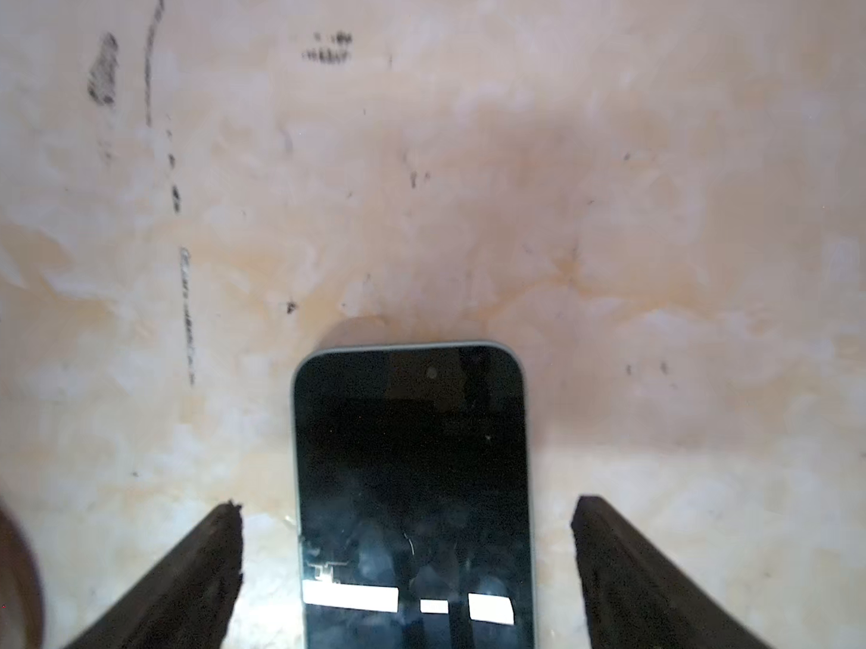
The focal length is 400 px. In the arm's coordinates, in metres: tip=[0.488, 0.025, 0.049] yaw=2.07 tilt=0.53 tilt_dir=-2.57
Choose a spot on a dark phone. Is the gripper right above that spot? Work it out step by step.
Dark phone: pixel (414, 452)
Spot straight below the gripper: (407, 491)
Error right in the image ≈ 0.002 m
Error up in the image ≈ 0.010 m
Image right, in the arm's axes = (cos(yaw), sin(yaw)) = (cos(2.07), sin(2.07)) = (-0.479, 0.878)
Image up, in the arm's axes = (-sin(yaw), cos(yaw)) = (-0.878, -0.479)
Move = error right × image right + error up × image up = 0.002 × (-0.479, 0.878) + 0.010 × (-0.878, -0.479) = (-0.010, -0.003) m
New position = tip + move = (0.488, 0.025) + (-0.010, -0.003) = (0.478, 0.022) m
Length of the move = √((-0.010)² + (-0.003)²) = 0.010 m
Lined up (within 0.02 m)? 0.010 < 0.02, so yes
